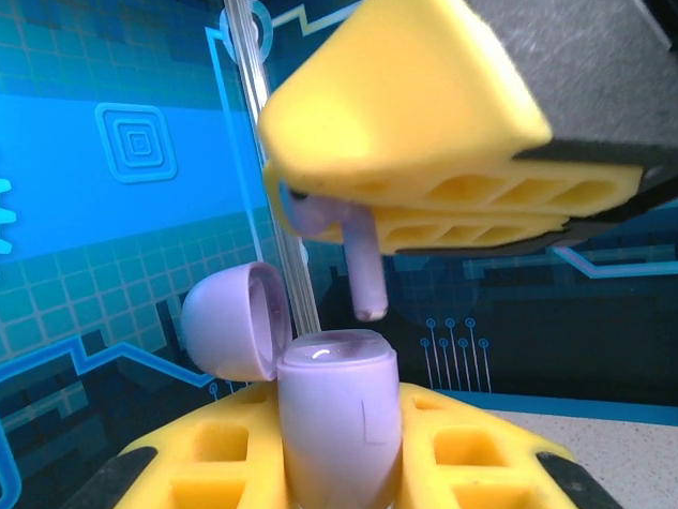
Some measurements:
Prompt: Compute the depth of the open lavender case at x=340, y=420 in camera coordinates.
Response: 2.3 in or so.

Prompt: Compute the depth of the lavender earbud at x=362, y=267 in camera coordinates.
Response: 2.9 in or so.

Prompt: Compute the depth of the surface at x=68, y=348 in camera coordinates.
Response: 20.3 in or so.

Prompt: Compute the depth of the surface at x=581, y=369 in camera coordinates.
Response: 26.4 in or so.

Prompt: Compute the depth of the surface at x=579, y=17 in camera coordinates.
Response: 2.4 in or so.

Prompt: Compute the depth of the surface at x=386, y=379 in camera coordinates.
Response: 2.5 in or so.

